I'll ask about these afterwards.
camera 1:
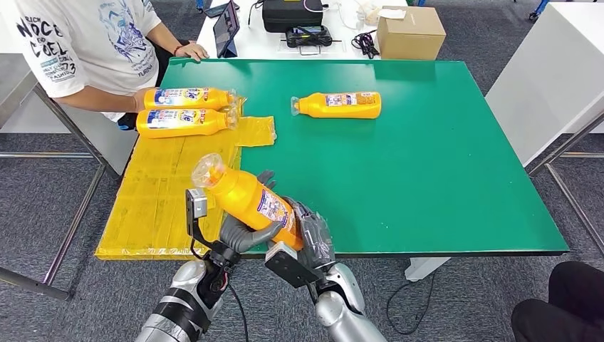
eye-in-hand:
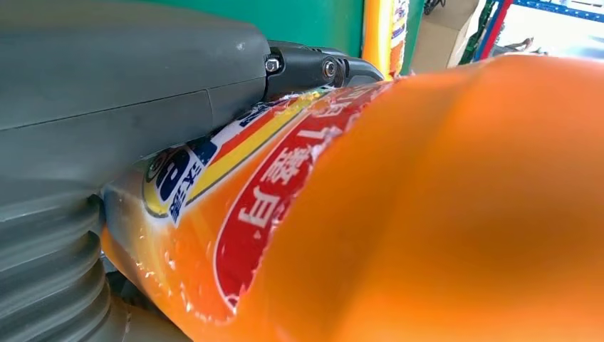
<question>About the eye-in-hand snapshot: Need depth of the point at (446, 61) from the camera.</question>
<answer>83.9 cm</answer>
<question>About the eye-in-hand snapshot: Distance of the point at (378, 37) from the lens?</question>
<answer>51.1 cm</answer>
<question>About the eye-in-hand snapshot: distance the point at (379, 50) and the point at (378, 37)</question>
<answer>2.2 cm</answer>
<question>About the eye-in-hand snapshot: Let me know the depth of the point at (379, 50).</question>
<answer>52.6 cm</answer>
